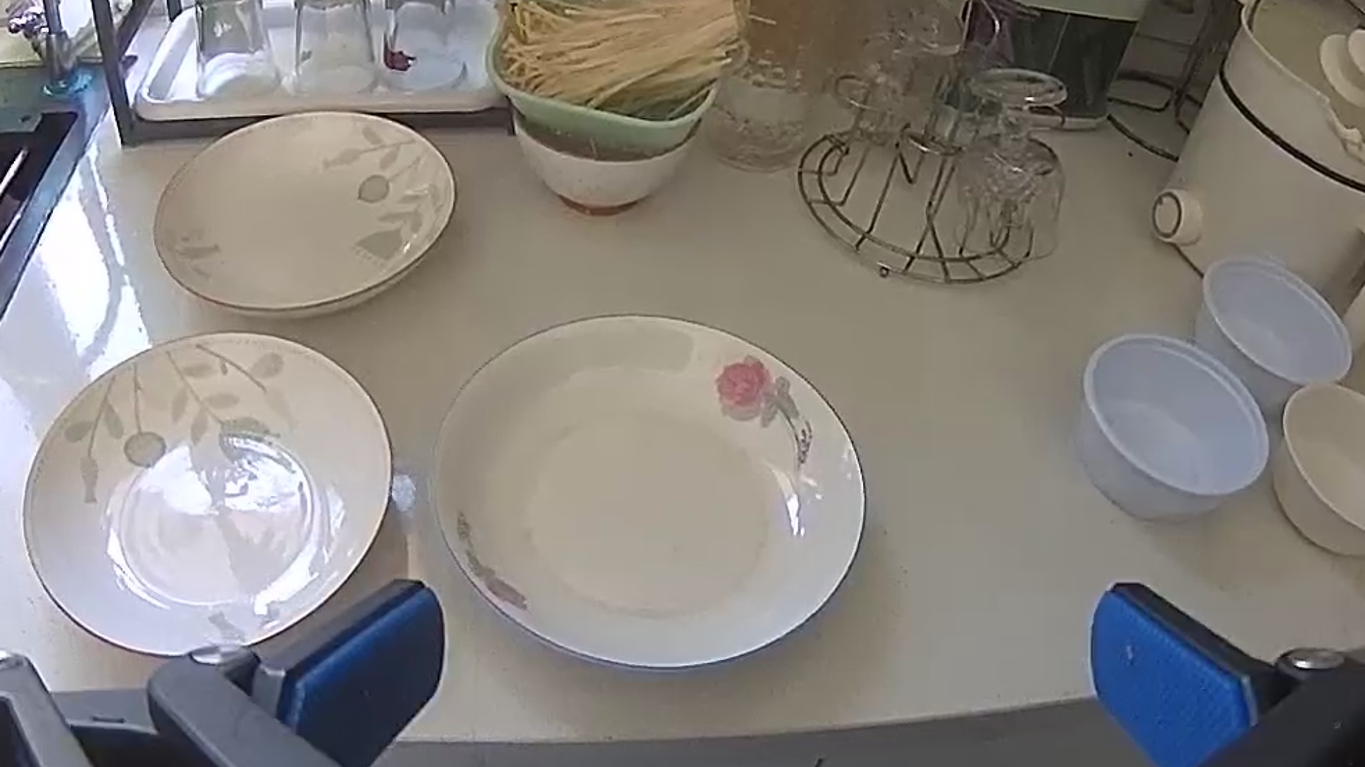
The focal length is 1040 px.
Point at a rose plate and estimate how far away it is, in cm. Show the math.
Location: (651, 506)
Edges: (435, 443), (859, 544)
Apparent span = √((859 − 435)² + (544 − 443)²) = 436 px
Real span ≈ 20.2 cm
Depth = focal length × real span / apparent span = 1040 × 20.2 / 436 = 48.2 cm
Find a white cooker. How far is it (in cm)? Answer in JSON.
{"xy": [1315, 131], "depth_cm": 60.9}
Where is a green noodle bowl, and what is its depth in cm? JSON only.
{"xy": [620, 47], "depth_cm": 57.3}
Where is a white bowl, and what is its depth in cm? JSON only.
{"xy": [1353, 467], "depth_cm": 59.9}
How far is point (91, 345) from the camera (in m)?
0.497
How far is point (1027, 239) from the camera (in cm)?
71.6
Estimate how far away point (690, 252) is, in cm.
64.0
